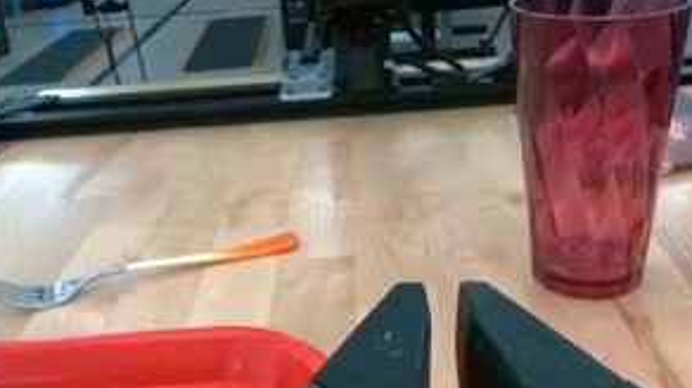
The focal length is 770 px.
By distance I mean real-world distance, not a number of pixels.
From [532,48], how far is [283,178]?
292mm

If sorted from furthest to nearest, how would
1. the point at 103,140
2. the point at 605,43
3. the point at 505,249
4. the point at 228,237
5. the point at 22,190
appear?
the point at 103,140 > the point at 22,190 > the point at 228,237 > the point at 505,249 > the point at 605,43

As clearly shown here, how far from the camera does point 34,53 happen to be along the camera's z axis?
225.08 inches

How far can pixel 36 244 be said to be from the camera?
56.1 centimetres

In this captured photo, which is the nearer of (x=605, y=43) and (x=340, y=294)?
(x=605, y=43)

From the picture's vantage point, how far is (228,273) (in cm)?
49.7

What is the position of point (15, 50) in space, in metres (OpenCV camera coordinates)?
(-2.487, -1.081, 5.847)

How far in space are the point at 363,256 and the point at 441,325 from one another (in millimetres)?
95

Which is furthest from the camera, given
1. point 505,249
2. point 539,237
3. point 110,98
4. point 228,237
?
point 110,98

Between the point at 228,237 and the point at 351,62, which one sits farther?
the point at 351,62

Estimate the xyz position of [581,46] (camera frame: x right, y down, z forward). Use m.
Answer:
(0.115, -0.072, 0.370)

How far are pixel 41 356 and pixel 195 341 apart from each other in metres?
0.079

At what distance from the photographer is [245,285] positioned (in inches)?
18.84

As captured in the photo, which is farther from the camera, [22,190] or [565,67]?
[22,190]

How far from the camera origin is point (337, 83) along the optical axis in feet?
2.571

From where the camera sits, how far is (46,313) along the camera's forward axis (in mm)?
471

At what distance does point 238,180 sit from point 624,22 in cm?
36.2

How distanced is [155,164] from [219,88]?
0.562ft

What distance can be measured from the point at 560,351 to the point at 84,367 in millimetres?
351

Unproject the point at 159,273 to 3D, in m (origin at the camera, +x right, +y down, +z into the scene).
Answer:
(-0.121, 0.052, 0.506)

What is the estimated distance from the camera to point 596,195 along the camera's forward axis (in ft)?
1.321

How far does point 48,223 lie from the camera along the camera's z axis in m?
0.595

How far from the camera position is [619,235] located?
1.354 ft
